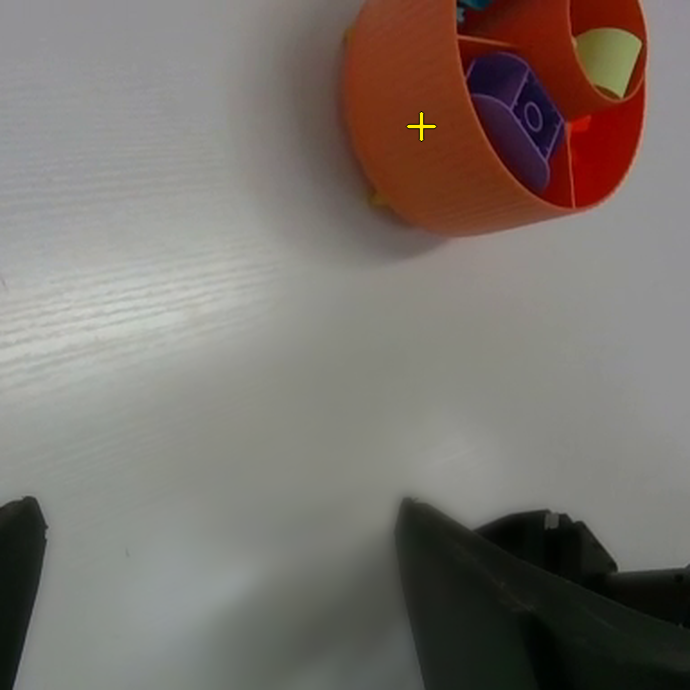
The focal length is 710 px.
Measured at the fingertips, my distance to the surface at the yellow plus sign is 9.9 inches.
